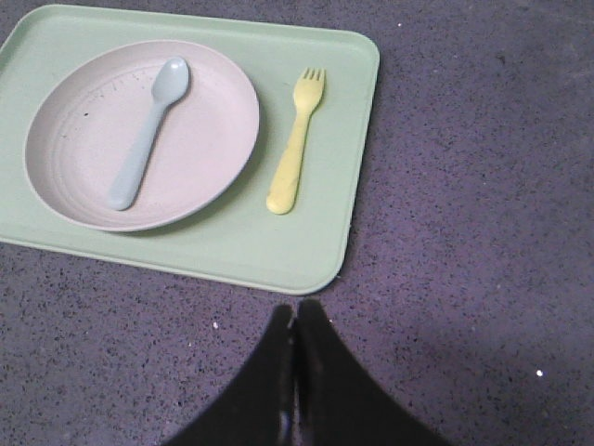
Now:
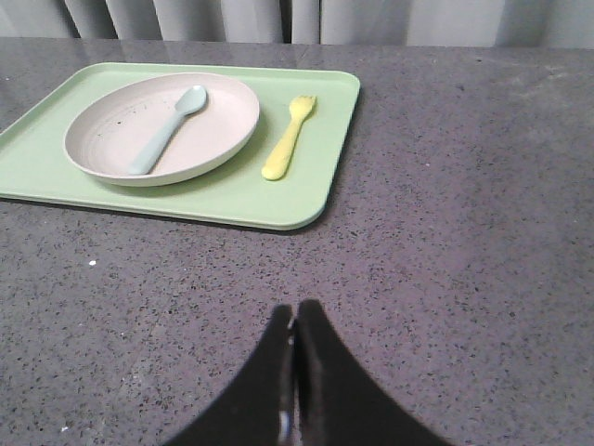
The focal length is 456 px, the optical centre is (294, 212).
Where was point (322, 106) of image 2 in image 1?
[333, 88]
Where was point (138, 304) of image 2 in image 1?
[144, 392]
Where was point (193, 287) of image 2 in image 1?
[201, 370]
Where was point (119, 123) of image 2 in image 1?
[86, 115]
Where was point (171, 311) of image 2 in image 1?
[180, 403]
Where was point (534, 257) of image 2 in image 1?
[574, 336]
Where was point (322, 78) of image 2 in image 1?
[331, 40]
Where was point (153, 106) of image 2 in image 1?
[126, 85]
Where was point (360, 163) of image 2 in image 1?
[380, 184]
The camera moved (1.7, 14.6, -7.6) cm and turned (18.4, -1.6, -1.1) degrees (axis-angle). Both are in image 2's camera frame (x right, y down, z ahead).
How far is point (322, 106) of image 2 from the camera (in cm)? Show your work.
In image 1: (333, 88)
Lens distortion: small
Corrected for the turn = (333, 88) rotated by (-18.4, 1.6, 1.1) degrees = (345, 238)
Disparity in y = 238 - 106 = 132 px
Pixels from centre = 238 - 212 = 26 px
Depth = (focal length · move down - pixels from centre · move ahead) / disparity = (456 · 14.6 - 26 · (-7.6)) / 132 = (6657.6 - (-197.6)) / 132 = 6855.2 / 132 = 51.9 cm
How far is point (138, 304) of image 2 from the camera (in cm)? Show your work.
In image 1: (144, 392)
Lens distortion: small
Corrected for the turn = (144, 392) rotated by (-18.4, 1.6, 1.1) degrees = (123, 587)
Disparity in y = 587 - 304 = 283 px
Pixels from centre = 587 - 212 = 375 px
Depth = (focal length · move down - pixels from centre · move ahead) / disparity = (456 · 14.6 - 375 · (-7.6)) / 283 = (6657.6 - (-2850)) / 283 = 9507.6 / 283 = 33.6 cm
